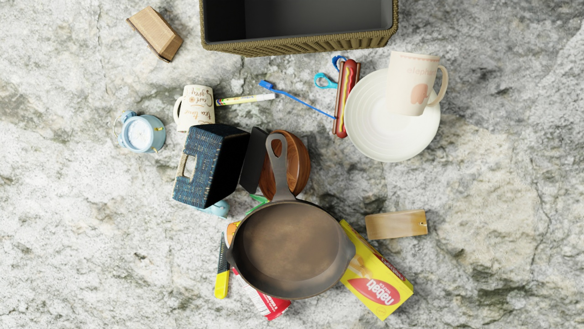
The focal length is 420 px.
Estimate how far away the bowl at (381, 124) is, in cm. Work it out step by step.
Edge pixels: (349, 93), (428, 145)
Physical span parallel to the image plane ≈ 18.3 cm
Span in pixels = √((428 - 349)² + (145 - 93)²) = 95 px
Depth = focal length × physical span / span in pixels = 420 × 18.3 / 95 = 80.9 cm
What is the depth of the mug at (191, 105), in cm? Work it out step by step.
Edge pixels: (187, 85), (187, 131)
Physical span parallel to the image plane ≈ 10.1 cm
Span in pixels = 131 - 85 = 46 px
Depth = focal length × physical span / span in pixels = 420 × 10.1 / 46 = 92.2 cm
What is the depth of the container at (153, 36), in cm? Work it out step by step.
Edge pixels: (133, 14), (173, 58)
Physical span parallel to the image plane ≈ 12.8 cm
Span in pixels = √((173 - 133)² + (58 - 14)²) = 59 px
Depth = focal length × physical span / span in pixels = 420 × 12.8 / 59 = 91.1 cm
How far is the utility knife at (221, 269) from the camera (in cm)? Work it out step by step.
Edge pixels: (224, 233), (217, 298)
Physical span parallel to the image plane ≈ 14.8 cm
Span in pixels = √((224 - 217)² + (298 - 233)²) = 65 px
Depth = focal length × physical span / span in pixels = 420 × 14.8 / 65 = 95.6 cm
